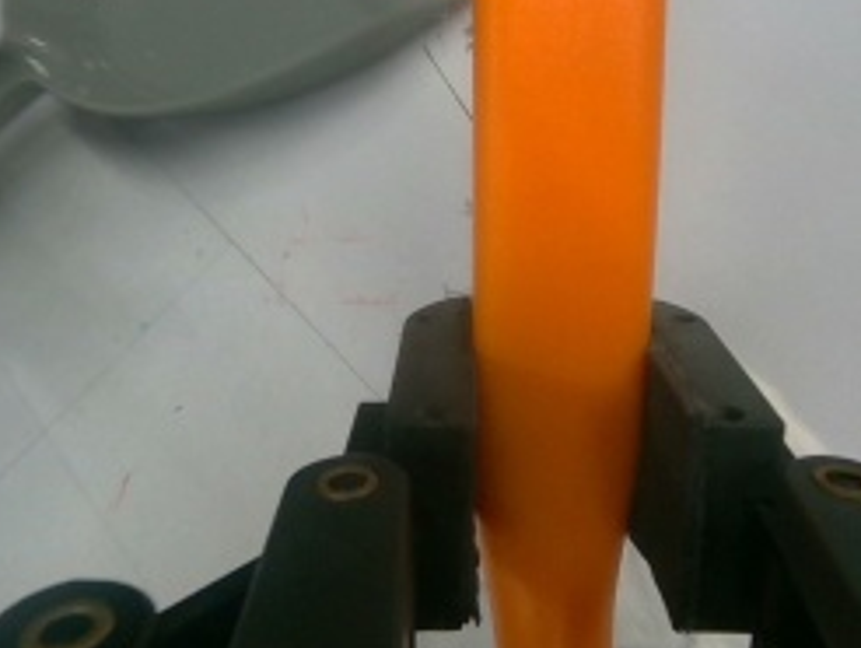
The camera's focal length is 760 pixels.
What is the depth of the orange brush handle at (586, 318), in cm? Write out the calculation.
Real size ≈ 2.0 cm
Edges: (477, 318), (649, 318)
Size in the image = 649 − 477 = 172 px
Depth = focal length × real size / size in the image = 760 × 2.0 / 172 = 8.8 cm
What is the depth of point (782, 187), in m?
0.23
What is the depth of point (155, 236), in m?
0.28
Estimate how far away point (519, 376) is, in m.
0.09
